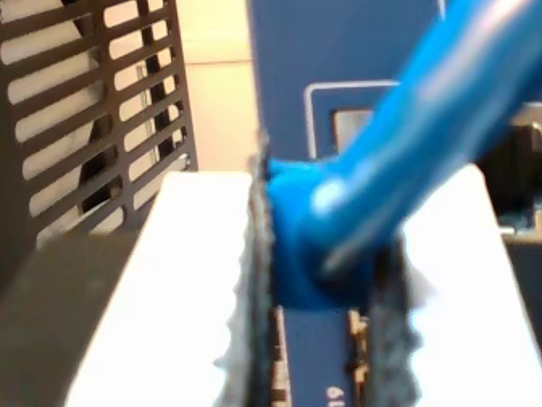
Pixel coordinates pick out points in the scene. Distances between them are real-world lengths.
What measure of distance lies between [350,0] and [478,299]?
1.83 inches

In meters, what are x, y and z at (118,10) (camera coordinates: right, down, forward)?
(-0.071, -0.091, 0.471)

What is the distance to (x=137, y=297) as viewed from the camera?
84 mm

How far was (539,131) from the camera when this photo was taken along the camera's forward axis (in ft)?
0.37

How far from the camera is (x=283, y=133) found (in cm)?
12.2

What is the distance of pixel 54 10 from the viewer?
15.90 inches

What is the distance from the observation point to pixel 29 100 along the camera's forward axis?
0.39 meters

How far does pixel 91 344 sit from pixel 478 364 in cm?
3.0

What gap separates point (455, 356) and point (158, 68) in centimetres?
46.4

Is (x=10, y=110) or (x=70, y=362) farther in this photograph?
(x=10, y=110)

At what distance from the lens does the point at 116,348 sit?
77mm

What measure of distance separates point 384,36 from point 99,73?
343mm

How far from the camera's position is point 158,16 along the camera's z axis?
523 millimetres

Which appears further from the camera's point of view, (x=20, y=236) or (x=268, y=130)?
(x=20, y=236)

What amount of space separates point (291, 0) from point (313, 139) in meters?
0.02

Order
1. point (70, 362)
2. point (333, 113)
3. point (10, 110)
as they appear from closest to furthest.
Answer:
1. point (70, 362)
2. point (333, 113)
3. point (10, 110)

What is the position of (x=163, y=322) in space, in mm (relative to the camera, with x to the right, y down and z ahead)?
(-9, 10, 80)

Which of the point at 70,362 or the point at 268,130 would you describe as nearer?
the point at 70,362

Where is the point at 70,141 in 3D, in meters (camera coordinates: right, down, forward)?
(-0.084, -0.026, 0.420)

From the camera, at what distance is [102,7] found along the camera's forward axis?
44.1cm

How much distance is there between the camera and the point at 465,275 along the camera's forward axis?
85 mm

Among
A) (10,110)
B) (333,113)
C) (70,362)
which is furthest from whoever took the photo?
(10,110)
